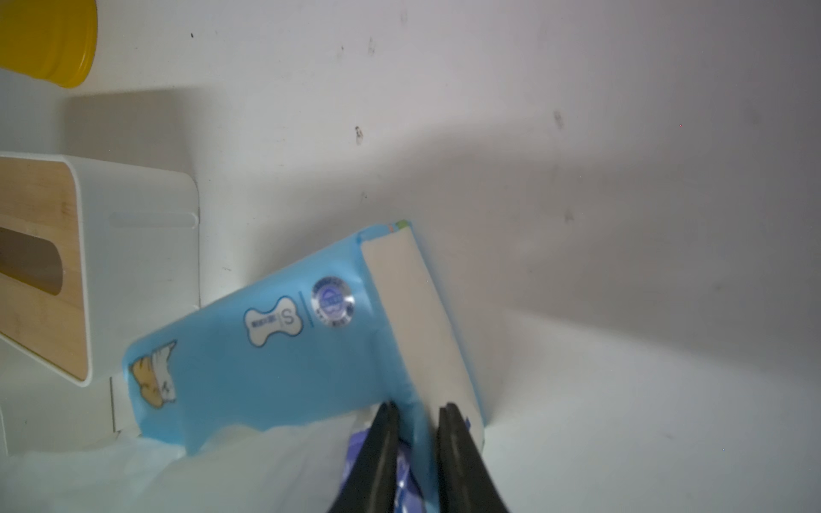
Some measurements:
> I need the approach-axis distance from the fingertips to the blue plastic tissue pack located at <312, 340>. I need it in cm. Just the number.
1.2
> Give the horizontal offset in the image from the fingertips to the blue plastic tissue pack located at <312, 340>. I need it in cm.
left 3.5
